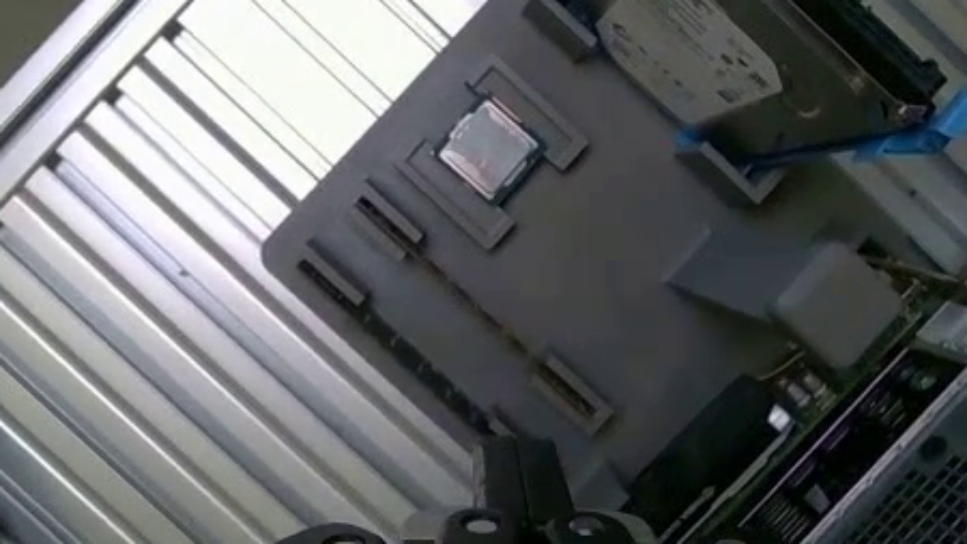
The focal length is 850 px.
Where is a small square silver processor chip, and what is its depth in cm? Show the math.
Position in the image: (486, 147)
Edges: (458, 122), (521, 177)
Apparent span = √((521 - 458)² + (177 - 122)²) = 84 px
True span ≈ 3.6 cm
Depth = focal length × true span / apparent span = 850 × 3.6 / 84 = 36.4 cm
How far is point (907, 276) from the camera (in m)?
0.308
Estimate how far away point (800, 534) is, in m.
0.340
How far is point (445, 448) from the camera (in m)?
0.381
